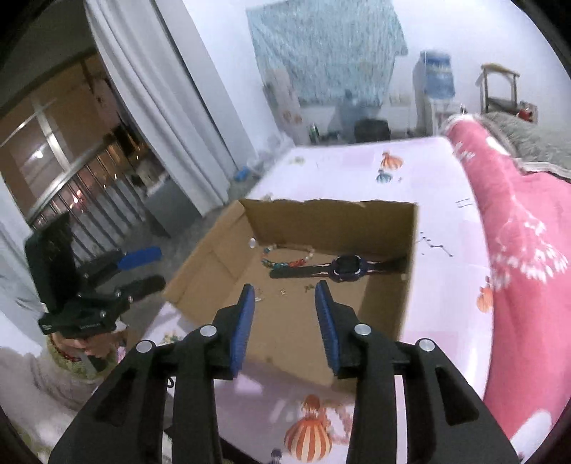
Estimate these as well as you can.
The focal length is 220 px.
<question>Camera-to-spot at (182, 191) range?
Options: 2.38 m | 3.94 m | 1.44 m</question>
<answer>1.44 m</answer>
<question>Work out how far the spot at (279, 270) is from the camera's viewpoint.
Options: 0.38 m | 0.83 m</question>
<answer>0.38 m</answer>
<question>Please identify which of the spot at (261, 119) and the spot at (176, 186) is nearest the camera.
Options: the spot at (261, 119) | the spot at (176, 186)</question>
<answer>the spot at (176, 186)</answer>
